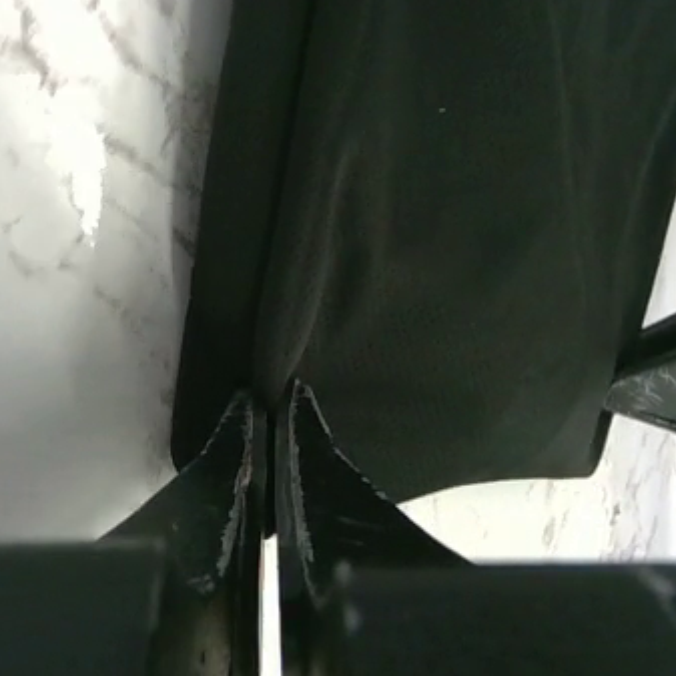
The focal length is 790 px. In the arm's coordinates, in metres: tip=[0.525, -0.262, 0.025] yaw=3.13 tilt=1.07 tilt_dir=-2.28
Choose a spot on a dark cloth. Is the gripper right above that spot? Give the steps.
Dark cloth: at (480, 13)
Going straight down, the gripper lands at: (223, 390)
Gap right in the image ≈ 0.073 m
Gap up in the image ≈ 0.081 m
Image right, in the arm's axes = (cos(yaw), sin(yaw)) = (cos(3.13), sin(3.13)) = (-1.000, 0.012)
Image up, in the arm's axes = (-sin(yaw), cos(yaw)) = (-0.012, -1.000)
Move = gap right × image right + gap up × image up = 0.073 × (-1.000, 0.012) + 0.081 × (-0.012, -1.000) = (-0.074, -0.080) m
New position = tip + move = (0.525, -0.262) + (-0.074, -0.080) = (0.451, -0.342) m
Distance to move = √((-0.074)² + (-0.080)²) = 0.109 m
Lined up (within 0.02 m)? 0.109 ≥ 0.02, so no
